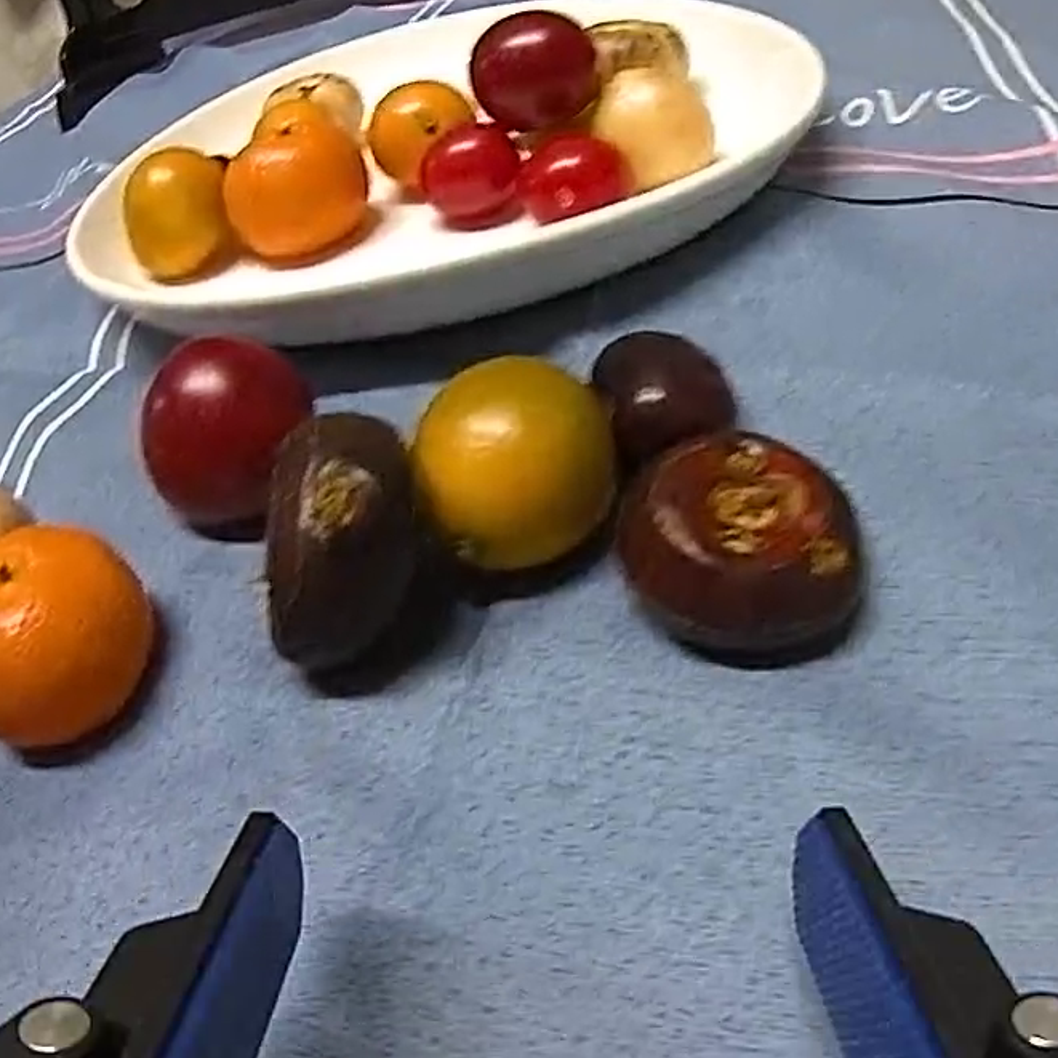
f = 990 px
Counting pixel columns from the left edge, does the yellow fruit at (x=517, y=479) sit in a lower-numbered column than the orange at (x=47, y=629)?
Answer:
no
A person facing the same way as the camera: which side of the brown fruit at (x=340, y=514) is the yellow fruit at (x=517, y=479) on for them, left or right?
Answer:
right
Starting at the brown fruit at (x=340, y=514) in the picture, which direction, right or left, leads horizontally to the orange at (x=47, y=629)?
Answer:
left
